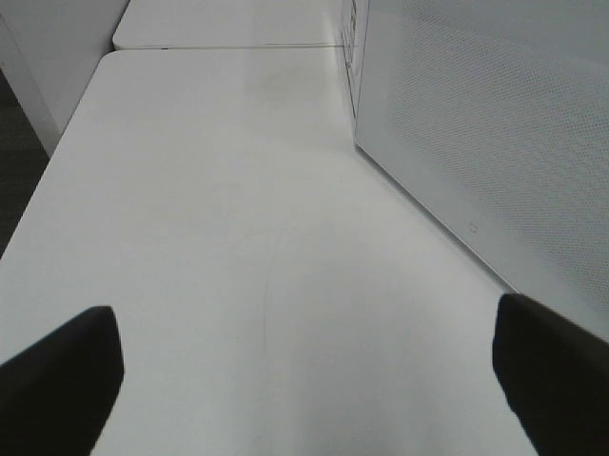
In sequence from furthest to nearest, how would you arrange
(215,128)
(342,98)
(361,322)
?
(342,98) > (215,128) > (361,322)

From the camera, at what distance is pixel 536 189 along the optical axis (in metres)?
0.347

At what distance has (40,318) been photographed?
40.2cm

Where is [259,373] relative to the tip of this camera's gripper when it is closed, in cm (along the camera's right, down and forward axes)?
(-3.4, 9.8, 24.7)

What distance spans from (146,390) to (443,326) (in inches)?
9.56

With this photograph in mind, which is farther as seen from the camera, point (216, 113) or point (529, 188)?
point (216, 113)

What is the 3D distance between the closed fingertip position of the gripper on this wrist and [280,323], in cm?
28.5

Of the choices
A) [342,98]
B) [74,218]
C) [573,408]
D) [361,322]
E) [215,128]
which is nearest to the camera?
[573,408]

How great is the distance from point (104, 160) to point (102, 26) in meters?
0.264

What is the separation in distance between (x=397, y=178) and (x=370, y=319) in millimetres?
169

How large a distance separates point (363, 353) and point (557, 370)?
0.296 m

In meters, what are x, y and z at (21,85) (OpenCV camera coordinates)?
(-0.311, -0.134, 0.524)

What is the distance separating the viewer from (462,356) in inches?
14.80

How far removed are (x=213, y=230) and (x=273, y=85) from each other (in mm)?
259

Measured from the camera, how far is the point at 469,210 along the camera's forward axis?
0.422m

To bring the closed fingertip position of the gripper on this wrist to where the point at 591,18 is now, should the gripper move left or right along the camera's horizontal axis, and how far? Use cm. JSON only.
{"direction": "right", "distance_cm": 16.3}

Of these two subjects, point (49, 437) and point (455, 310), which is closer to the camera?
point (49, 437)

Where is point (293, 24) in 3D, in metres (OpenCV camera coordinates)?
(-0.015, -0.290, 0.747)

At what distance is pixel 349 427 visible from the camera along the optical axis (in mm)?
340

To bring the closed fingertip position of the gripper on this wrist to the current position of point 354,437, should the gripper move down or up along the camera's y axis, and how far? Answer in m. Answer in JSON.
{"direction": "down", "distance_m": 0.132}

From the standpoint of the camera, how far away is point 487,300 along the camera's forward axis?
1.347 ft

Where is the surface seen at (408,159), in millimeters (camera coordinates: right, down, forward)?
(106, -49, 472)

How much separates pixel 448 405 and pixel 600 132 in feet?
0.706

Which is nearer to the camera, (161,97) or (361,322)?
(361,322)

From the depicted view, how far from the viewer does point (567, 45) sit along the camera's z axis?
0.286 metres

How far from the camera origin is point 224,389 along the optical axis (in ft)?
1.181

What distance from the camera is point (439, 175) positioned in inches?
17.32
